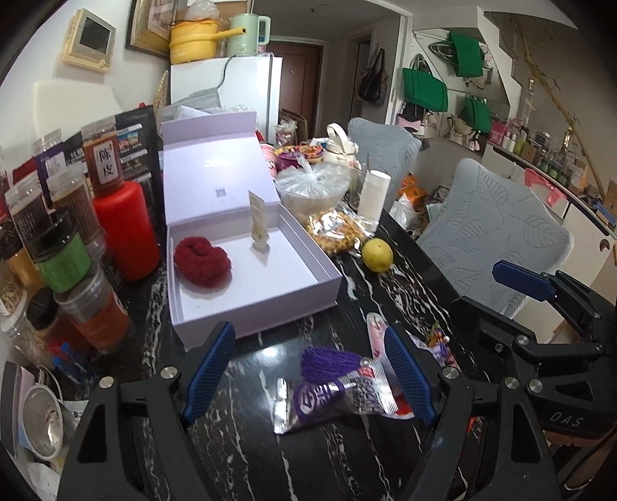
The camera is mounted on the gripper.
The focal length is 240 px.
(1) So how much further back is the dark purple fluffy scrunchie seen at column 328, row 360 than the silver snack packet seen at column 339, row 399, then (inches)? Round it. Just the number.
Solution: 3
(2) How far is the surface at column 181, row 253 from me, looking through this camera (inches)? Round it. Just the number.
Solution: 13
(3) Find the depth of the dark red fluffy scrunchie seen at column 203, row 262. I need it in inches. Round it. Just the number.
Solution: 13
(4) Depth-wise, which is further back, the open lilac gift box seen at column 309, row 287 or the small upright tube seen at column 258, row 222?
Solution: small upright tube
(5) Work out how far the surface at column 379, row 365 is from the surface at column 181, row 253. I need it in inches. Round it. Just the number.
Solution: 12
